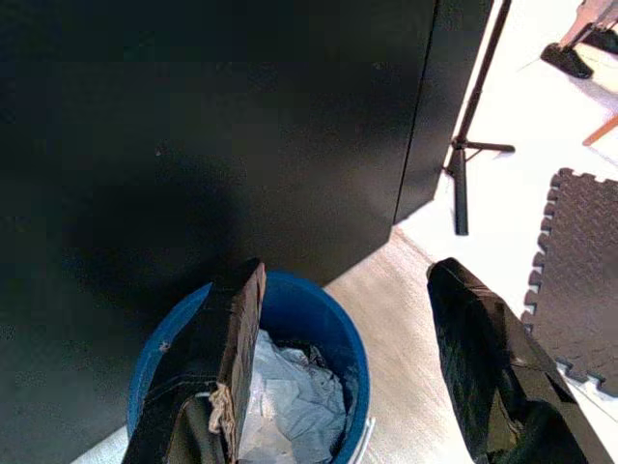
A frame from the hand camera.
Q: Give me the depth of the spot at <566, 136>. I need it in mm.
A: about 1104 millimetres
Q: Do you think the spot at <481, 345> or the spot at <588, 237> is closer to the camera?
A: the spot at <481, 345>
Q: How far away from the viewer does the spot at <213, 401> sit in mm?
A: about 63 millimetres
